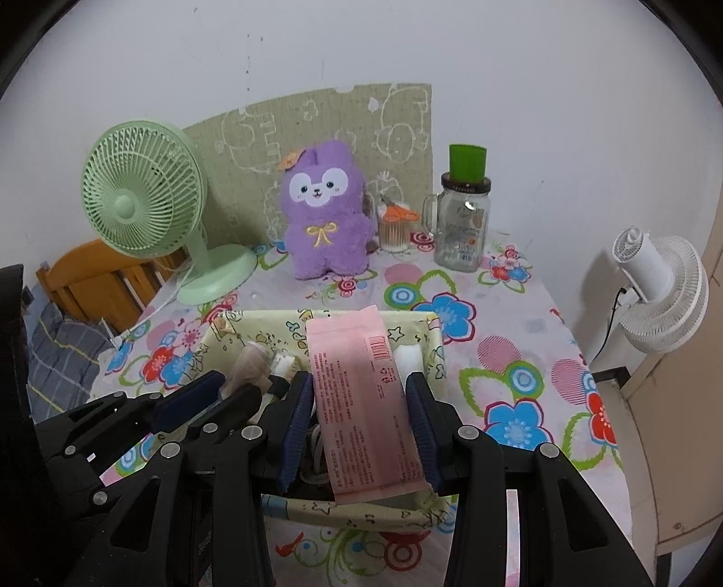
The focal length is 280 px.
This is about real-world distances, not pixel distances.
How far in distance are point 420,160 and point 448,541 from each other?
0.51 meters

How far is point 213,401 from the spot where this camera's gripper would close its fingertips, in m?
0.09

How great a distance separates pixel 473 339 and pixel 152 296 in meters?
0.76

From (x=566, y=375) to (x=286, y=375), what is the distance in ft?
0.98

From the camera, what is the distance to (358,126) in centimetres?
38.5

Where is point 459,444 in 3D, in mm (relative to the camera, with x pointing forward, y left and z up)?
(72, -30, -40)

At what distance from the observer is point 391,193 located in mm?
463

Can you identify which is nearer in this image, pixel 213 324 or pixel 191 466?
pixel 191 466

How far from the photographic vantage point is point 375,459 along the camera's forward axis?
99mm

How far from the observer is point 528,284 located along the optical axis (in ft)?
1.19

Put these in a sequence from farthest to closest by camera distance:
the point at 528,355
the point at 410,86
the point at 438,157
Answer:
the point at 438,157 > the point at 410,86 > the point at 528,355

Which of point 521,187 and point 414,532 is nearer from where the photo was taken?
point 414,532

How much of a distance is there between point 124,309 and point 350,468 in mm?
934

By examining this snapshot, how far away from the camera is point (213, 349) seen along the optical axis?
0.710 feet

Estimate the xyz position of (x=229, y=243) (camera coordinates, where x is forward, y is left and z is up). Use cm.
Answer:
(54.4, 28.1, 14.2)

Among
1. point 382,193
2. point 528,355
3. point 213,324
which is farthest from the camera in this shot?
point 382,193

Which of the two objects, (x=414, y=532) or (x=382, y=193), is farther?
(x=382, y=193)

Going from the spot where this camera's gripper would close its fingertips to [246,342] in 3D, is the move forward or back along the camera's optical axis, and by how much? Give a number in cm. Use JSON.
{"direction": "forward", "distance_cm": 12.1}

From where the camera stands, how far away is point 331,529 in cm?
17.2

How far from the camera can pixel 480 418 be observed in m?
0.23

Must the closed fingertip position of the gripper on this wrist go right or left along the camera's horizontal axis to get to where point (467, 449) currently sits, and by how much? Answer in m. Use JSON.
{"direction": "right", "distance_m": 0.030}

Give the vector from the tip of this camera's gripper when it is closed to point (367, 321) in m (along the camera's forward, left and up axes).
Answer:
(0.008, -0.003, 0.031)

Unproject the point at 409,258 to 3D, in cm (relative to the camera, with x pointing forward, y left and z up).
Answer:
(44.1, -8.1, 8.3)

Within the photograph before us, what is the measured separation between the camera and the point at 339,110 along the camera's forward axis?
0.37 meters

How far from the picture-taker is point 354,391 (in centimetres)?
11.4

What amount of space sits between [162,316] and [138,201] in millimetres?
223

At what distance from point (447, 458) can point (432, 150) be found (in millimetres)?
468
